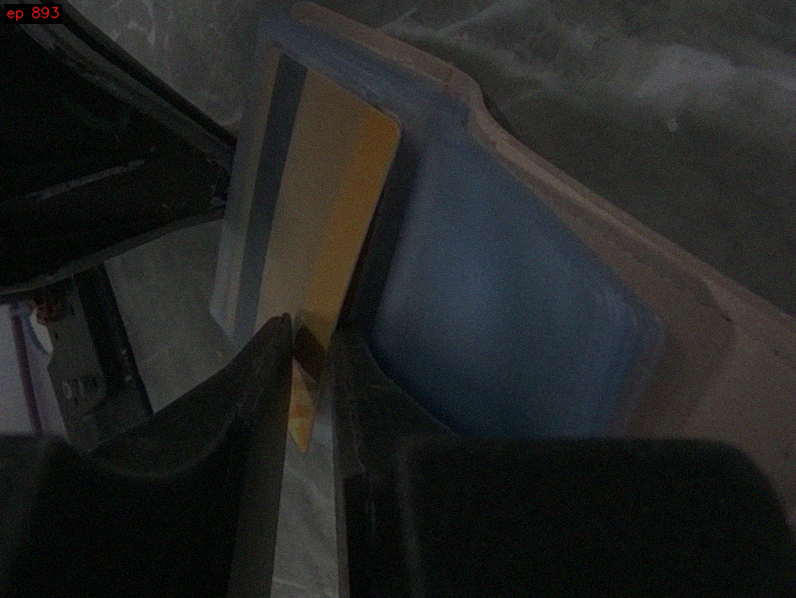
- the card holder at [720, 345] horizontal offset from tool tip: 7 cm to the right
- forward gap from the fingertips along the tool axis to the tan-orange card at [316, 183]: 2 cm
